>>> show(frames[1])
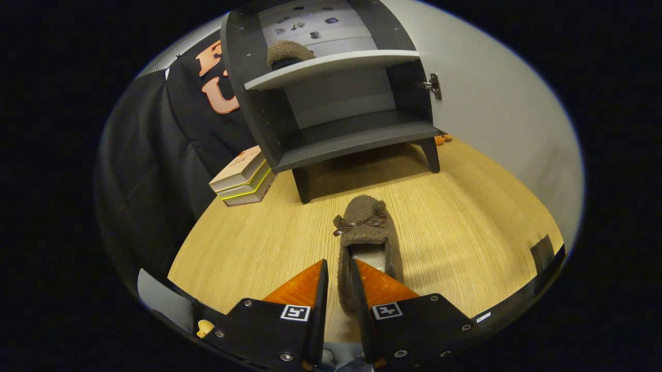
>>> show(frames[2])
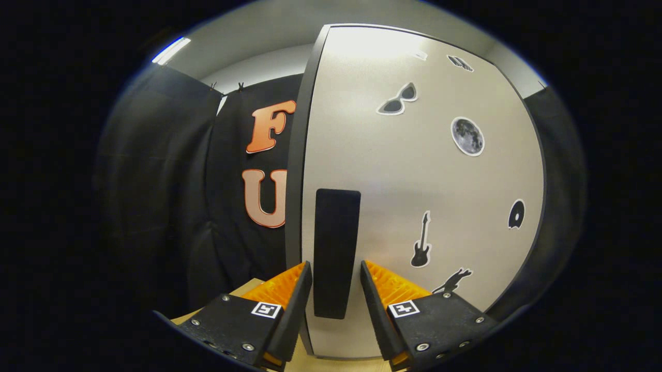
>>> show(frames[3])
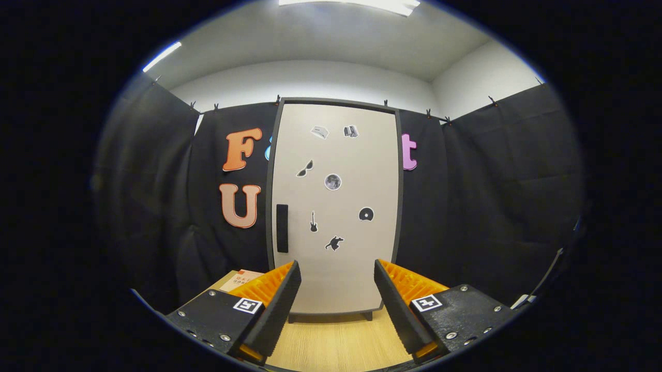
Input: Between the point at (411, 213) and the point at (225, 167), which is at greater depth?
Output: The point at (411, 213).
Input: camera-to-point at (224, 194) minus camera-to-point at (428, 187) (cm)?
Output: -19.2 centimetres.
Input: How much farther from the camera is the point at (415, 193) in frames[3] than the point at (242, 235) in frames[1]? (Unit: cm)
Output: 77.2 centimetres.
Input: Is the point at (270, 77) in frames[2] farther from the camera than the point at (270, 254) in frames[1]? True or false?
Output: True.
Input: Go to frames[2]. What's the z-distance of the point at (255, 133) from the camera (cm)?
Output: 79.8 centimetres.
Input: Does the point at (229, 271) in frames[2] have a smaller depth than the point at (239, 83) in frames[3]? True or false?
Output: True.
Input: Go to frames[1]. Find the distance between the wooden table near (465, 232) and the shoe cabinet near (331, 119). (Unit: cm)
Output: 56.5 centimetres.
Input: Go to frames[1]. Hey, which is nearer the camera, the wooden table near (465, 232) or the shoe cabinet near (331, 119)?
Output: The wooden table.
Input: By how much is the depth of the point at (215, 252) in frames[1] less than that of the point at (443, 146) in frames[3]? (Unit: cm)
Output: 78.7 centimetres.
